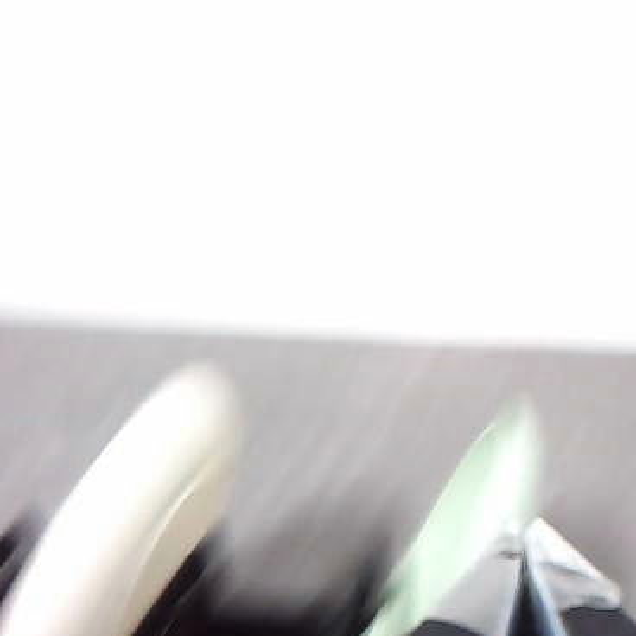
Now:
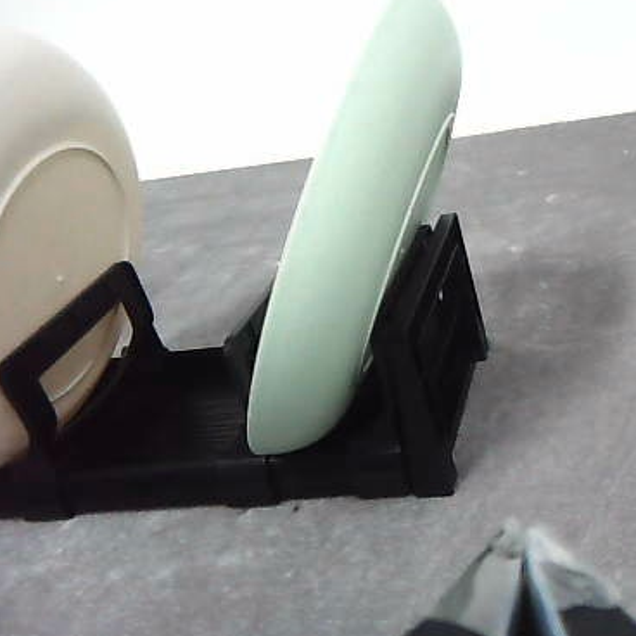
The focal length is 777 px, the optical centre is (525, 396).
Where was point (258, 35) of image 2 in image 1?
[332, 220]
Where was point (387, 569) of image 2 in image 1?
out of view
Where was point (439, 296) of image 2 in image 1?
hidden
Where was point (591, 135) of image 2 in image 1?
[618, 362]
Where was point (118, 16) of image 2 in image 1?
[206, 181]
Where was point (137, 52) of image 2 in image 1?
[217, 212]
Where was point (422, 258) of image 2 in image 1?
hidden
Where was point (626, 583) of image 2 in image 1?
out of view
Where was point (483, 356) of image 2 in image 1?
out of view
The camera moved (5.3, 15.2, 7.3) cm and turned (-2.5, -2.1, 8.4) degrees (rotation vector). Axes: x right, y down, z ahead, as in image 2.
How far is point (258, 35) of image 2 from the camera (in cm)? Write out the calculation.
In image 1: (332, 220)
Lens distortion: small
Corrected for the turn = (332, 220) rotated by (2.5, 2.1, -8.4) degrees = (334, 214)
Parallax in y = 214 − 35 = 179 px
Pixels from centre = 214 − 396 = -182 px
Depth = (focal length × move down − pixels from centre × move ahead) ÷ parallax = (777 × 15.2 − (-182) × 7.3) ÷ 179 = (11810.4 − (-1328.6)) ÷ 179 = 13139 ÷ 179 = 73.4 cm
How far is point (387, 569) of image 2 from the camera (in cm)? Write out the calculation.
In image 1: out of view, so can't triangulate
Depth by eye ≈ 30.3 cm
